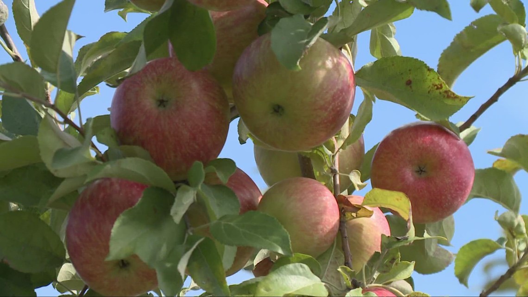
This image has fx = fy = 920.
the apple at (172, 115) grip opening = 7.3 cm.
the ripe apple at (293, 94) width = 7.4 cm.
the apple at (172, 115) to the ripe apple at (293, 94) dist = 7.5 cm.
